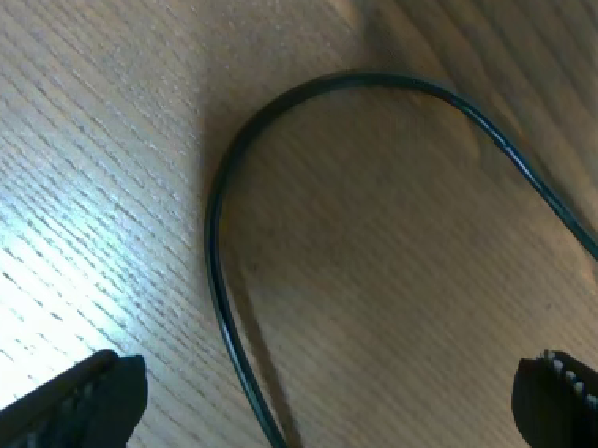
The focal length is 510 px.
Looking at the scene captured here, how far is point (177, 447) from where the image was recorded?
0.577ft

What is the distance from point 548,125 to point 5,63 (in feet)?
0.573

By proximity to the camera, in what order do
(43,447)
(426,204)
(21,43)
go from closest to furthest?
(43,447) → (21,43) → (426,204)

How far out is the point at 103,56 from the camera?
151mm

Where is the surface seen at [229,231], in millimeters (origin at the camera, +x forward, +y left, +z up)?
(166, 22, -2)

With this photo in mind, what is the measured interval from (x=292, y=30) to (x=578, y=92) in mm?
105

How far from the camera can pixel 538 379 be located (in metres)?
0.095

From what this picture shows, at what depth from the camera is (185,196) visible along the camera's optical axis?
16.2 cm

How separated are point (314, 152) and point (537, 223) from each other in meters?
0.087

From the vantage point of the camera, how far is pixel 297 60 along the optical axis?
15.9 centimetres

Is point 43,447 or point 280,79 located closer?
point 43,447

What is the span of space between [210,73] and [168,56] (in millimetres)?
13

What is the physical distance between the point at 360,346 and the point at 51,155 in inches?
4.56

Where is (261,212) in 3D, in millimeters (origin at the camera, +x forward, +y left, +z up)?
(166, 12, 4)

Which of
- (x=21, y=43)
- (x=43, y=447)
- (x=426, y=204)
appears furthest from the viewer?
(x=426, y=204)

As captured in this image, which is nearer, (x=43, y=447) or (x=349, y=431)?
(x=43, y=447)

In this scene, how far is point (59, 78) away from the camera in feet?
0.493

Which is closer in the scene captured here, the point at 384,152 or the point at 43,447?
the point at 43,447

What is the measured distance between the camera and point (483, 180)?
176mm

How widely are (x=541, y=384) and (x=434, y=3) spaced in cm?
12.4

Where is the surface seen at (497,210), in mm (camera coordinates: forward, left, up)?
(179, -71, 5)

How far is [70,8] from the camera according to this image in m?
0.147

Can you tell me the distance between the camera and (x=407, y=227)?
0.573ft
